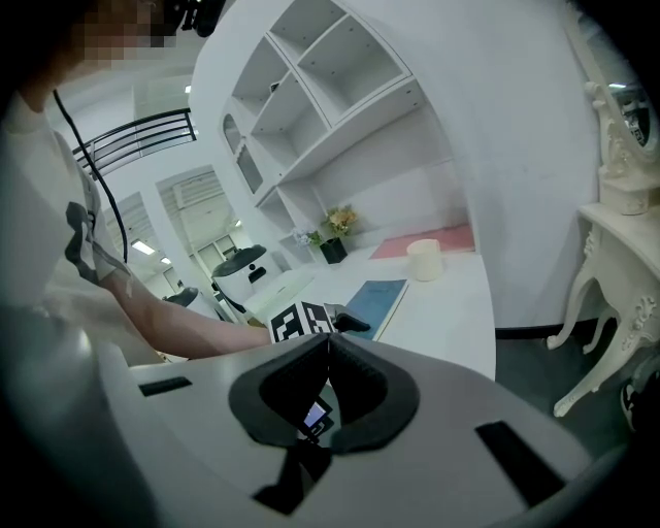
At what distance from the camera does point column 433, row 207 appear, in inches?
Roughly 22.4 inches.

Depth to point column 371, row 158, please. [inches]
Roughly 24.2 inches.

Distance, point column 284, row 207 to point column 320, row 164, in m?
Roughly 0.414 meters.

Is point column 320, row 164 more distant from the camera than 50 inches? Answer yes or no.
No.

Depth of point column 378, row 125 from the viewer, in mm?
Roughly 487 millimeters.

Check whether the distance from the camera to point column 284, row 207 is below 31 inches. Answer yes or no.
No.

